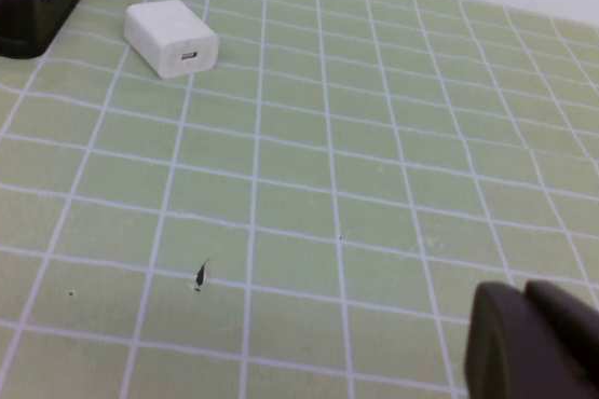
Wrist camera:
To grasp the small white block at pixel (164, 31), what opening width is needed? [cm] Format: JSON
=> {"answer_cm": 6.5}
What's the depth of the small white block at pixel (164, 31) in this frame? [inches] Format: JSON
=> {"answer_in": 17.3}
